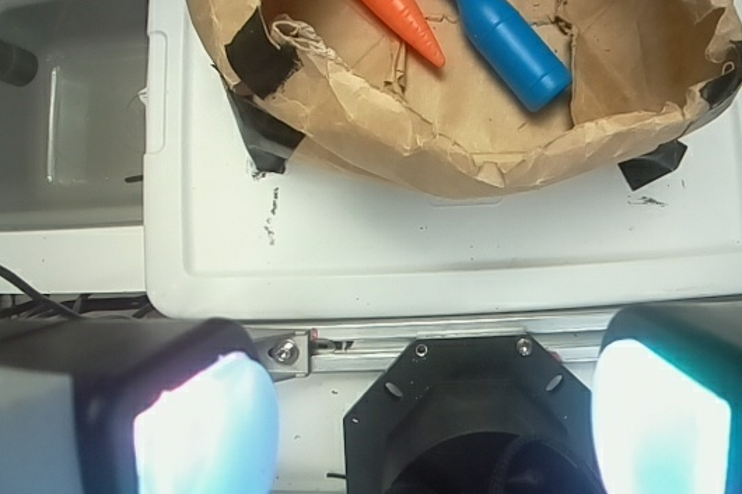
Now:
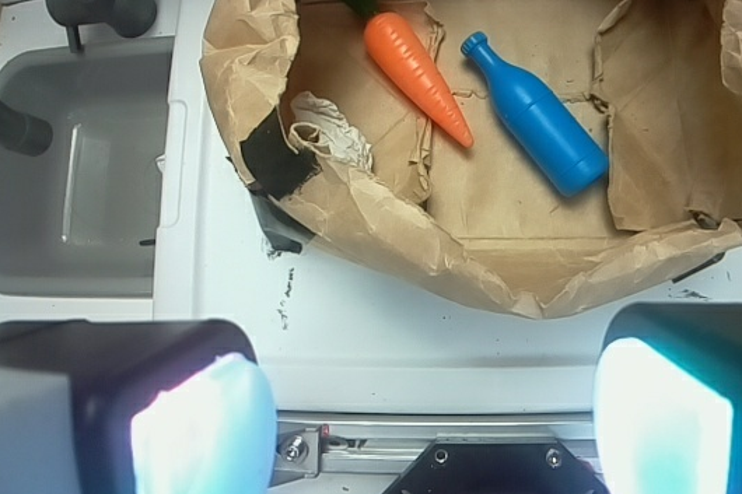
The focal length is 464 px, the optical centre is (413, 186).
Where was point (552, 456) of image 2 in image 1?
[522, 346]
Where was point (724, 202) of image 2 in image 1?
hidden
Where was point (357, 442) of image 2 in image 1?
[344, 344]
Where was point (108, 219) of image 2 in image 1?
[94, 154]
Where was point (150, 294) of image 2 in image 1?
[140, 221]
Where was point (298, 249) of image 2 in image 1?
[282, 169]
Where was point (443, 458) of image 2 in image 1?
[423, 352]
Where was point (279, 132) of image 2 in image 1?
[261, 30]
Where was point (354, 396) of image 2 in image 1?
[340, 303]
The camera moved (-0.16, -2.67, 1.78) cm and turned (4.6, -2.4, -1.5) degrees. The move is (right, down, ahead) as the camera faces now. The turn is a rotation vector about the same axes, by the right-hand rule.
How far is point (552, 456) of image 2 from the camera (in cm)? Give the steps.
Match in image 1: (522, 346)
Lens distortion: too large to triangulate
Depth ~ 23.4 cm
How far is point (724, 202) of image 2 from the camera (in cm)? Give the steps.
Match in image 1: hidden, so can't triangulate
Depth ~ 23.9 cm
